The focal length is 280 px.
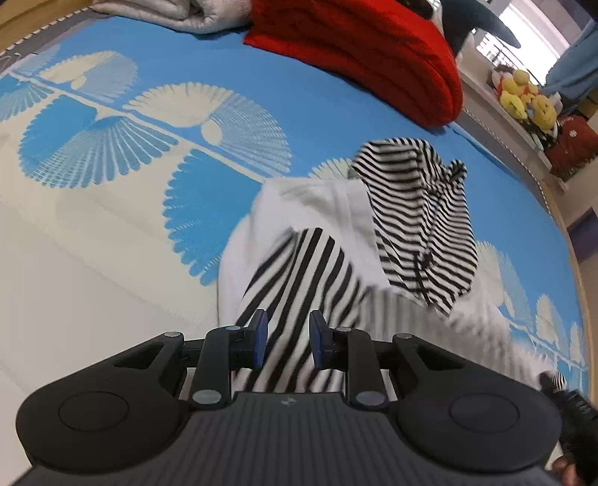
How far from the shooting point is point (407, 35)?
1.384 feet

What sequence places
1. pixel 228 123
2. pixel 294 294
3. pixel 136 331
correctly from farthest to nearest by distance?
pixel 228 123, pixel 294 294, pixel 136 331

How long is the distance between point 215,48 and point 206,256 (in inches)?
19.72

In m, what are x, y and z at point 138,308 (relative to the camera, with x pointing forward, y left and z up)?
(0.219, 0.143, -0.056)

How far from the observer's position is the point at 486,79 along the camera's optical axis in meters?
0.96

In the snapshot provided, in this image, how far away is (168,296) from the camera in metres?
0.23

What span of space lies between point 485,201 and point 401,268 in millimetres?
430

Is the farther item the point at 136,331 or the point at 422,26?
the point at 422,26

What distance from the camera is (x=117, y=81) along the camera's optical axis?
339 millimetres

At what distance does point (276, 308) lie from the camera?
26.0 cm

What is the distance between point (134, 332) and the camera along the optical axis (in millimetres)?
208

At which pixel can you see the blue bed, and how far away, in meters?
(317, 109), 0.469 meters

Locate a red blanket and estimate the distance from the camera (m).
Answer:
(373, 55), 0.498 m

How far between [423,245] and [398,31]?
45.3 cm

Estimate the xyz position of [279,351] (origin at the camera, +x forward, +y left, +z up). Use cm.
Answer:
(24.0, 1.5, -9.5)

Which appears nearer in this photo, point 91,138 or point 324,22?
point 91,138

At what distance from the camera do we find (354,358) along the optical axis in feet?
0.26

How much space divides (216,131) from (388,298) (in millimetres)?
315

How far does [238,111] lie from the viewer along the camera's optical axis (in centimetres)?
39.0
